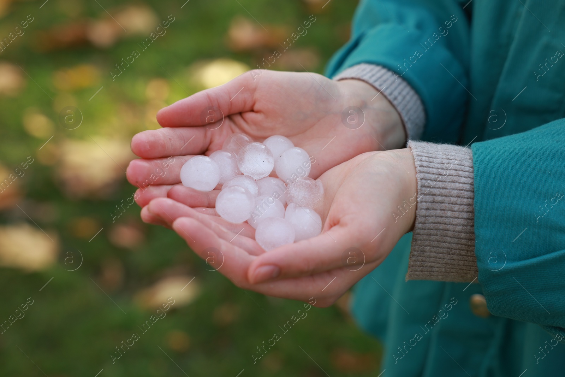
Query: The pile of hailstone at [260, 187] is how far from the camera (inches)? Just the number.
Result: 15.5
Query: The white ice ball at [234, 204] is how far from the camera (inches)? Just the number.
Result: 13.9
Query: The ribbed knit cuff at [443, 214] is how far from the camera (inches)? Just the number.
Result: 12.3
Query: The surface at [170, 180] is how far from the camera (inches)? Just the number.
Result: 14.1
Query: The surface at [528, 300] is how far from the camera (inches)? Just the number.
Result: 11.5
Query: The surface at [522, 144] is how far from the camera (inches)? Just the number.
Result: 11.9
